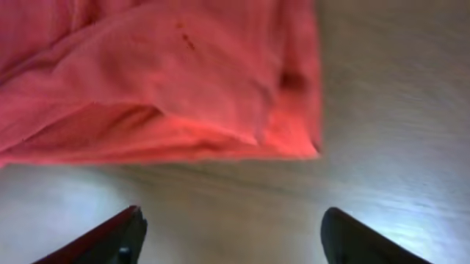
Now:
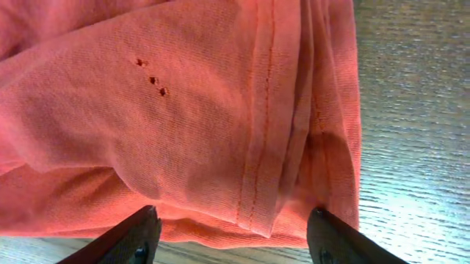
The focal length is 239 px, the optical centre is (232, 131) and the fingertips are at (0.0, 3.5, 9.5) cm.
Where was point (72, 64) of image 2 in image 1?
[134, 28]
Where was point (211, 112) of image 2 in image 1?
[221, 56]
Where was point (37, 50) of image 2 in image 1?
[109, 21]
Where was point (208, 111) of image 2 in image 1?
[219, 55]
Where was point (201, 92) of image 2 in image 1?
[215, 44]
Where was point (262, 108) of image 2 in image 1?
[254, 51]
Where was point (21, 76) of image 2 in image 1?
[100, 37]
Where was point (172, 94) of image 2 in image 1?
[197, 46]
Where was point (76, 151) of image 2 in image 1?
[130, 90]
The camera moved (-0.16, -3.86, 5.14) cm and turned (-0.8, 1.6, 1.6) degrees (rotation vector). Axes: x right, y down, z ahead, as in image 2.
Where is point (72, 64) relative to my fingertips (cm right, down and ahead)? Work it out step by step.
Match in image 1: (134, 28)
Lens distortion: small
With the camera's turn undone = (134, 28) rotated by (0.8, -1.6, -1.6) degrees = (123, 26)
Shift in x = 123 - 72 = 51 px
Pixels from centre = 123 - 232 = -109 px
Depth = (focal length × move right - pixels from centre × move ahead) / shift = (239 × (-0.16) - (-109) × 5.14) / 51 = (-38.24 - (-560.26)) / 51 = 522.02 / 51 = 10.2 cm
Right of the camera = (x - centre x) × depth / focal length = (72 - 232) × 10.2 / 239 = -6.8 cm
Down from the camera = (y - centre y) × depth / focal length = (64 - 131) × 10.2 / 239 = -2.9 cm
From the fingertips = (right, down, depth) - fingertips = (-6.8, -2.9, 10.2) - (0.0, 3.5, 9.5) = (-6.8, -6.4, 0.7) cm
Between the fingers? no
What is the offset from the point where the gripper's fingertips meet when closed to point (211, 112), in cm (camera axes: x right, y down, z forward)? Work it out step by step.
Match in image 1: (221, 56)
Lens distortion: small
With the camera's turn undone = (221, 56) rotated by (0.8, -1.6, -1.6) degrees = (212, 53)
Shift in y = 53 - 112 = -59 px
Pixels from centre = 53 - 131 = -78 px
Depth = (focal length × move down - pixels from centre × move ahead) / shift = (239 × (-3.86) - (-78) × 5.14) / (-59) = (-922.54 - (-400.92)) / (-59) = -521.62 / (-59) = 8.8 cm
Right of the camera = (x - centre x) × depth / focal length = (211 - 232) × 8.8 / 239 = -0.8 cm
Down from the camera = (y - centre y) × depth / focal length = (112 - 131) × 8.8 / 239 = -0.7 cm
From the fingertips = (right, down, depth) - fingertips = (-0.8, -0.7, 8.8) - (0.0, 3.5, 9.5) = (-0.8, -4.2, -0.7) cm
Between the fingers? no
